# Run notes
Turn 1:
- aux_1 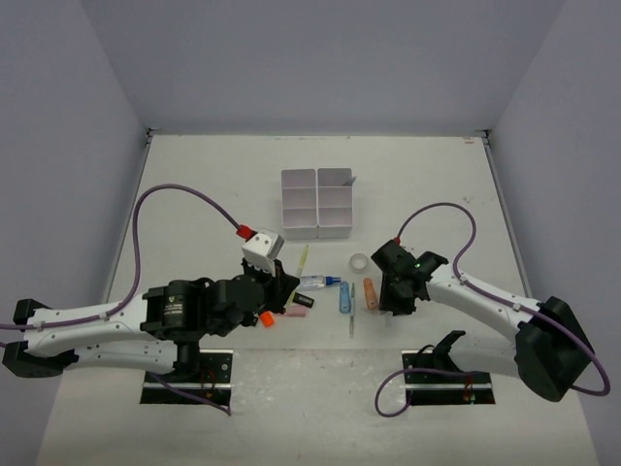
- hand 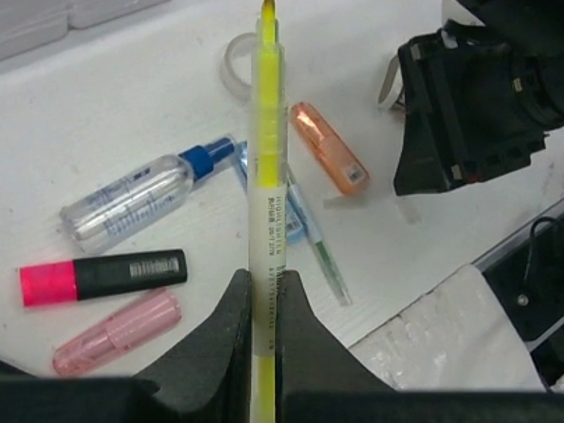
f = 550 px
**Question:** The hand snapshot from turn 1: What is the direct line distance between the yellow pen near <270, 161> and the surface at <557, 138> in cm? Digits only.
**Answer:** 49.1

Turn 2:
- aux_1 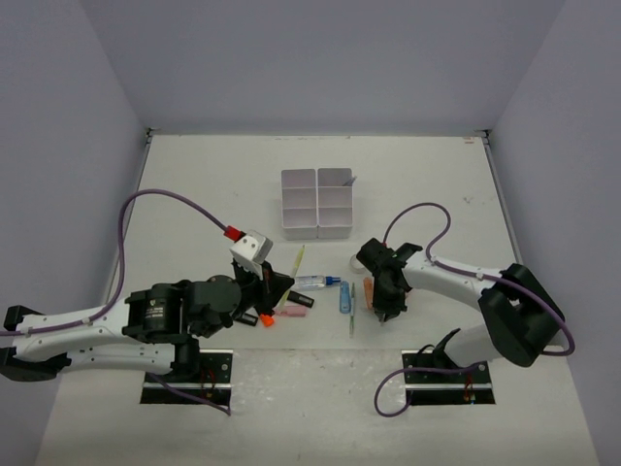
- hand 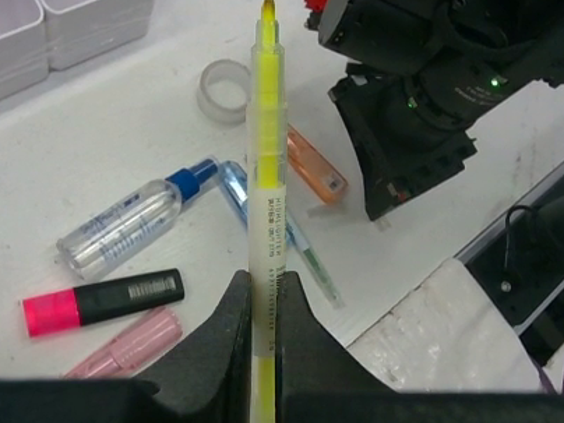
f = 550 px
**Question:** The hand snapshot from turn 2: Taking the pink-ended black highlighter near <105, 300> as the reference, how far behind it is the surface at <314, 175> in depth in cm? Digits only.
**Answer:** 9.0

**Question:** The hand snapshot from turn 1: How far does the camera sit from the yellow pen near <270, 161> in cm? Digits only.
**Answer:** 13.1

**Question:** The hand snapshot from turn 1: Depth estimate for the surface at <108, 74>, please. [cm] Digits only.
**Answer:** 40.9

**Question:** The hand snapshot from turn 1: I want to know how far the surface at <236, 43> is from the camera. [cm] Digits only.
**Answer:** 42.8

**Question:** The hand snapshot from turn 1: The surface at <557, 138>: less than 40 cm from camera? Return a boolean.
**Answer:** False

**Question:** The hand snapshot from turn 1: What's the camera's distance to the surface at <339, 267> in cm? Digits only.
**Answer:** 42.5

